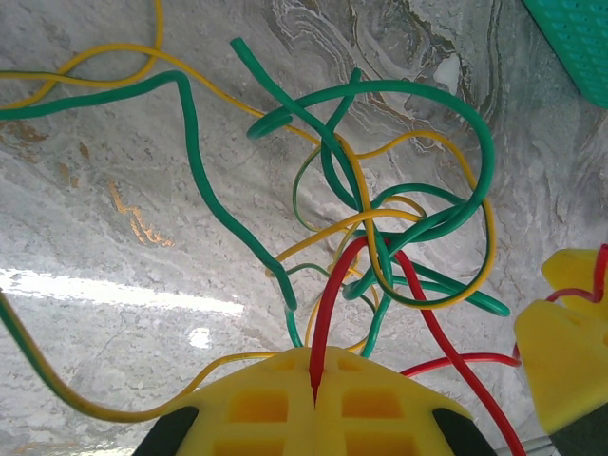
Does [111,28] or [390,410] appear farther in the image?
[111,28]

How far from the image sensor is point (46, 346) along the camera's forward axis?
5.23 inches

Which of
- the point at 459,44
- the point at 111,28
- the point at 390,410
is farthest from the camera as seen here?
the point at 459,44

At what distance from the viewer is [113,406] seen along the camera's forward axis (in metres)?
0.156

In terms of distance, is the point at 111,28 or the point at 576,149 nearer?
the point at 111,28

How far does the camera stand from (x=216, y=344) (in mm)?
174

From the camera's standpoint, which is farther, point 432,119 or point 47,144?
point 432,119

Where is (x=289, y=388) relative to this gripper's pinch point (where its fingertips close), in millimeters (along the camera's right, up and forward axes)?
(-5, 5, -22)

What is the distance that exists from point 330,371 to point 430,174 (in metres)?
0.164

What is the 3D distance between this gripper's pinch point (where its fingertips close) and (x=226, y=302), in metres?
0.085

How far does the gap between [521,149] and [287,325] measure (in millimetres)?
201

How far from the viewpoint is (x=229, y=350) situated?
0.588 ft

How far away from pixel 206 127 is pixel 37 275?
7.7 centimetres

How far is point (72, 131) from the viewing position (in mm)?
116

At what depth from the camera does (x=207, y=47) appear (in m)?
0.128

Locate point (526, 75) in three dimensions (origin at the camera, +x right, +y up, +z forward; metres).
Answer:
(0.137, 0.096, 0.232)

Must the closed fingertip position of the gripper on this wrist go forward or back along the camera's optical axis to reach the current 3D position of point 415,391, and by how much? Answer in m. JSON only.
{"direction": "back", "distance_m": 0.024}

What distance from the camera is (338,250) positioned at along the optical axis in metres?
0.195

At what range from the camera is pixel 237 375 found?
75mm

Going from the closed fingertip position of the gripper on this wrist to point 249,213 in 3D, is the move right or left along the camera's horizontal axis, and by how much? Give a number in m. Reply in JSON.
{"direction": "left", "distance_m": 0.027}

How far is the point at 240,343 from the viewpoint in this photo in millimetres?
182

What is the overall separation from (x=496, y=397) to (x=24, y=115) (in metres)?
0.461

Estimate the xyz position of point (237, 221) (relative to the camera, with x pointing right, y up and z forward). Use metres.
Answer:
(-0.029, 0.003, 0.156)

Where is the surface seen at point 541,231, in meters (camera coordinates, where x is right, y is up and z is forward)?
(0.200, -0.002, 0.319)

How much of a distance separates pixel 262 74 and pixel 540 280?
33.9 cm

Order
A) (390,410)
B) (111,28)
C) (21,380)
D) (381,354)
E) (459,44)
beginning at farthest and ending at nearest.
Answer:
(381,354)
(459,44)
(21,380)
(111,28)
(390,410)

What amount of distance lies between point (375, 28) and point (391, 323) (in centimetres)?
17.3
